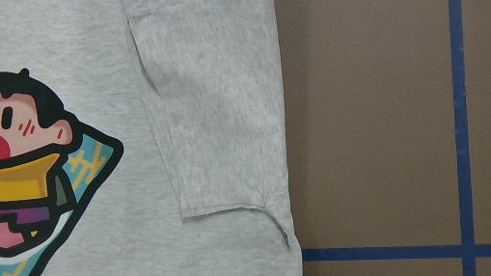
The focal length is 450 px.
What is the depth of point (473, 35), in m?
0.359
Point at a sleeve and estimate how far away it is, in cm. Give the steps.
Location: (204, 34)
Endpoints: (142, 90), (281, 78)
Size in pixels = sqrt((281 - 142)^2 + (90 - 78)^2) = 140 px
Physical size ≈ 11.9 cm
Distance = focal length * physical size / size in pixels = 450 * 11.9 / 140 = 38.2 cm
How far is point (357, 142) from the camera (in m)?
0.362
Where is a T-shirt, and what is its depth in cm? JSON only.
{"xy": [122, 241], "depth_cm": 37.0}
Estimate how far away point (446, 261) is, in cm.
35.2
